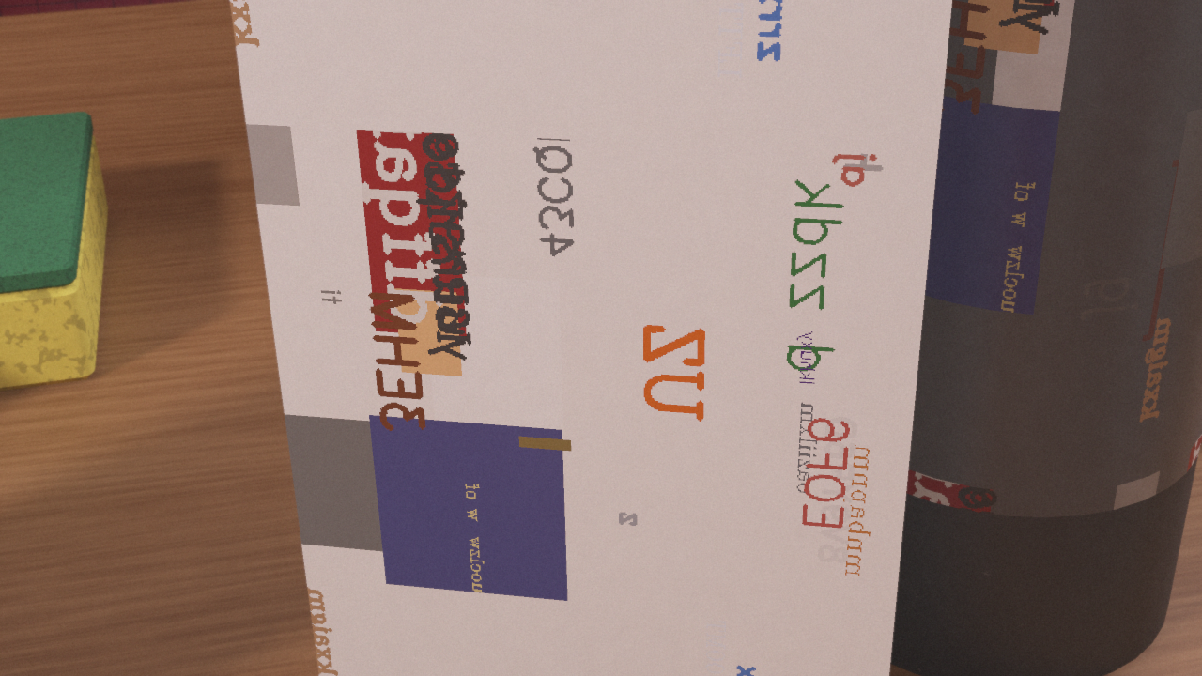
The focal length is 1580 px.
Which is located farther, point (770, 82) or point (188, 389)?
point (188, 389)

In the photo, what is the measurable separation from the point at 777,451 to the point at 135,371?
0.769 ft

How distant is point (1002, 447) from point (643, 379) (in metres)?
0.080

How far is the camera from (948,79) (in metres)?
0.248

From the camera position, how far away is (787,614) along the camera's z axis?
0.242 metres

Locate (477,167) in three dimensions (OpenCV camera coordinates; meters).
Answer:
(-0.017, -0.023, 0.214)

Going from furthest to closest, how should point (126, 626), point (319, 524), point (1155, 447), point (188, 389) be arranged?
point (188, 389) > point (126, 626) > point (1155, 447) > point (319, 524)

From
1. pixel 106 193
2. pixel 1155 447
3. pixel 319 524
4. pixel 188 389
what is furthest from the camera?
pixel 106 193

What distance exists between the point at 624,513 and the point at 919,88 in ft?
0.259

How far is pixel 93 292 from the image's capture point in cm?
42.7

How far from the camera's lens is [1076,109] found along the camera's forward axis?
0.242m

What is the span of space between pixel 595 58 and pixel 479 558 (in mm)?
85

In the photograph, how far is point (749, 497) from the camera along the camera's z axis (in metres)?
0.233

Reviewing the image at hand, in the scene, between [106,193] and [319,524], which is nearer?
[319,524]

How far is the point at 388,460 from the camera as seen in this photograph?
24.0 cm

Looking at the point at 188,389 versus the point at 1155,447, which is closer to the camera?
the point at 1155,447

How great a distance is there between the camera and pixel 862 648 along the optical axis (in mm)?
242

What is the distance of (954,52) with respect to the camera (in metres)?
0.245

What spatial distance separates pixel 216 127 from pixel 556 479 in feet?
1.200

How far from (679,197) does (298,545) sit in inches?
6.48

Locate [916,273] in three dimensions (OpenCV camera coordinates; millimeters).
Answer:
(42, -9, 211)

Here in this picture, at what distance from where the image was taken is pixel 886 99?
200 millimetres

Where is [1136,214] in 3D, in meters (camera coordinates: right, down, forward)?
(0.085, -0.020, 0.251)
